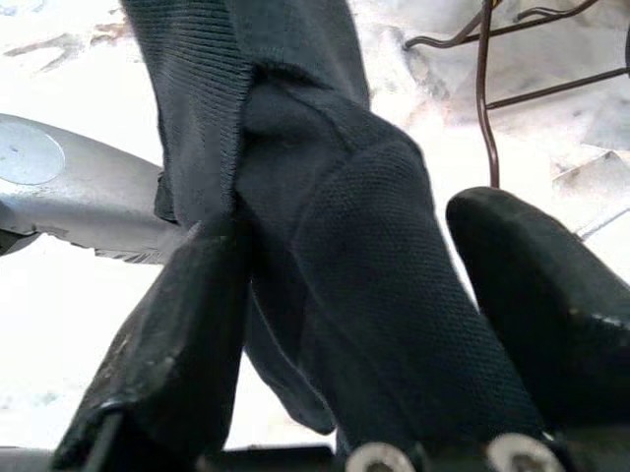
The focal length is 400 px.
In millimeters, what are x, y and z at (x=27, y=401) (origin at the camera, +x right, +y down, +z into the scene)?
(-584, 349, 812)

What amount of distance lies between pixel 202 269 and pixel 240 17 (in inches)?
2.07

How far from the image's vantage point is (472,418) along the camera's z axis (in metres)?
0.06

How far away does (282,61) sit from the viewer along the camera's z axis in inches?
3.06

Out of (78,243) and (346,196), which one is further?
(78,243)

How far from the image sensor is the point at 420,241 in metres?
0.07

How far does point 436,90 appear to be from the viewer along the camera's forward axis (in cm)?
107.9

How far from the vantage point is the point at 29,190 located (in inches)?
11.00

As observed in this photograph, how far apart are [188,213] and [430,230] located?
0.272 feet

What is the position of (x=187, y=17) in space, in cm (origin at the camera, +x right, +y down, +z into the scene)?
(-2.8, -4.8, 8.9)

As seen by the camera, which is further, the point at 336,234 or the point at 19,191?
the point at 19,191

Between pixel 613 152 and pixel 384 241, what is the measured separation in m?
1.15

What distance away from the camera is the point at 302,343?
0.10 metres

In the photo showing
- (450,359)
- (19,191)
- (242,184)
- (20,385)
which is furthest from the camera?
(20,385)

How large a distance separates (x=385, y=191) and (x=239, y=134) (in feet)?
0.11

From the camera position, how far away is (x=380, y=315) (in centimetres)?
7.1

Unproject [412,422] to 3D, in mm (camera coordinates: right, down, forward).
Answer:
(18, 35, 72)

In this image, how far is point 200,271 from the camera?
67mm

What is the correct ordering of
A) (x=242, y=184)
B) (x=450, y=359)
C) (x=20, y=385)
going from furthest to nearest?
(x=20, y=385) > (x=242, y=184) > (x=450, y=359)

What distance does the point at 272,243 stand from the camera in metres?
0.09

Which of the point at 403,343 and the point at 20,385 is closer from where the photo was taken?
the point at 403,343

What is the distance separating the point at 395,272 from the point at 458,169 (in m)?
0.97
